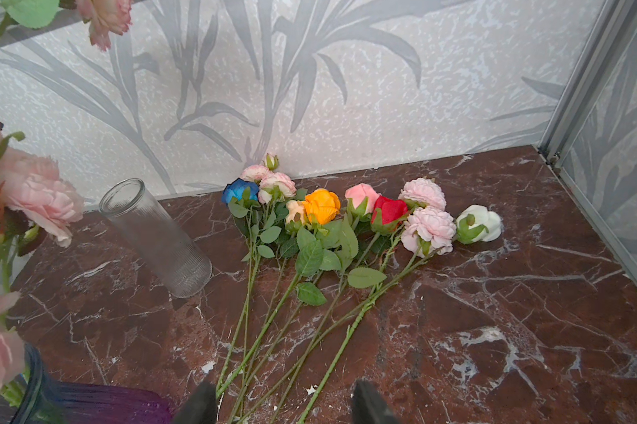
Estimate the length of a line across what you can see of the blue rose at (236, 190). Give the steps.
True size ≈ 7.3 cm
Edges: (222, 193), (258, 186)
Size in the image = √((258 − 222)² + (193 − 186)²) = 37 px
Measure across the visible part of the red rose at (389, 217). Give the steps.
True size ≈ 5.0 cm
Edges: (386, 232), (393, 200)
Size in the image = √((393 − 386)² + (232 − 200)²) = 33 px
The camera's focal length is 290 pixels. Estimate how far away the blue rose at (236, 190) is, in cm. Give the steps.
Depth = focal length × true size / size in the image = 290 × 7.3 / 37 = 57.2 cm
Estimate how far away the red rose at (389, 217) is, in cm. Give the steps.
Depth = focal length × true size / size in the image = 290 × 5.0 / 33 = 43.9 cm
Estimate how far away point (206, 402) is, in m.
0.084
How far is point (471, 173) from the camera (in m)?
0.525
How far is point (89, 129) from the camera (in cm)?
63.2
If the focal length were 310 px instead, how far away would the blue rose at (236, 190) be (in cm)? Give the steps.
Depth = focal length × true size / size in the image = 310 × 7.3 / 37 = 61.2 cm
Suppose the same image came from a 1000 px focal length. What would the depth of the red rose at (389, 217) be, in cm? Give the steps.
Depth = focal length × true size / size in the image = 1000 × 5.0 / 33 = 151.5 cm
